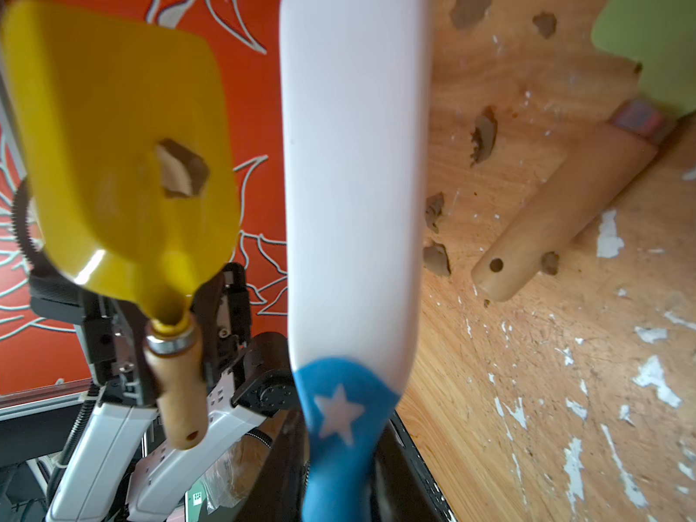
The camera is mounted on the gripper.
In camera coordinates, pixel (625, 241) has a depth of 128 mm.
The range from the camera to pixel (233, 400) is 339 mm.
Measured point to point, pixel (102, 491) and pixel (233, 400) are 151 mm apart.
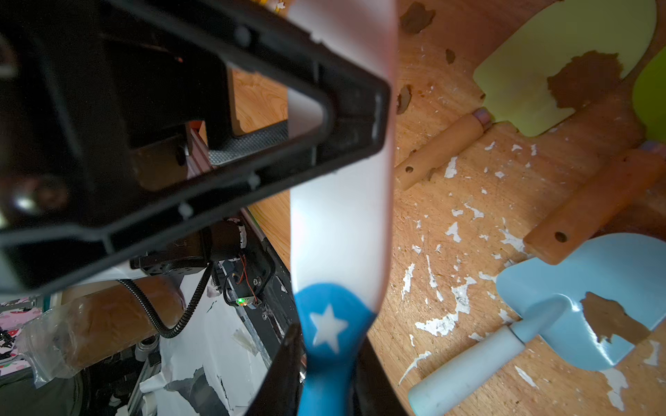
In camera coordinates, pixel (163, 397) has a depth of 552 mm.
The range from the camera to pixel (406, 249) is 243 mm.
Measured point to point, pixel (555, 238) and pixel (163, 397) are 782 mm apart.
